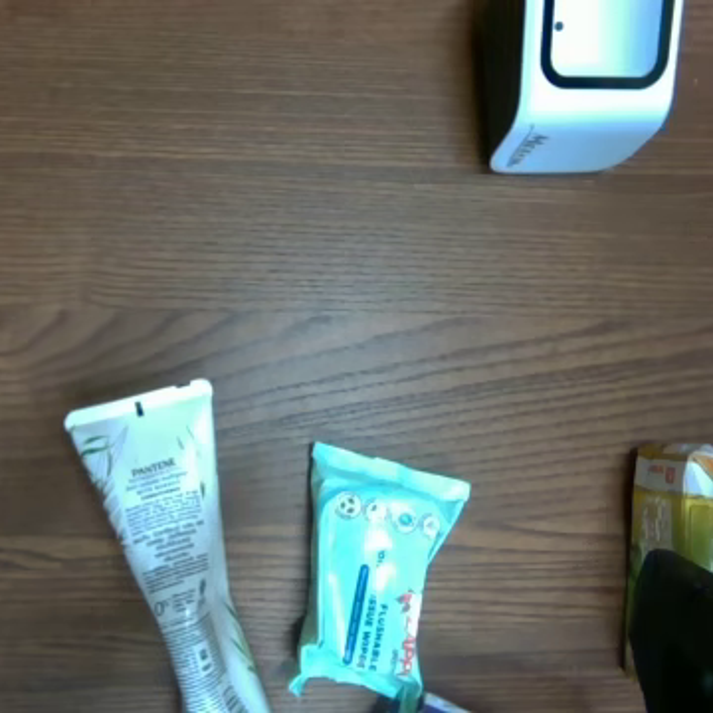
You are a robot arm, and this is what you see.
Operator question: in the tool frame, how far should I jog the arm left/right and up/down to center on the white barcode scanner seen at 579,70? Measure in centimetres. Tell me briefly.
You'd move 15.6 cm right and 6.1 cm up.
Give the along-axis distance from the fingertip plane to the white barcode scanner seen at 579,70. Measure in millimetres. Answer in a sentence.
The approach-axis offset between the TCP and the white barcode scanner seen at 579,70 is 299 mm.
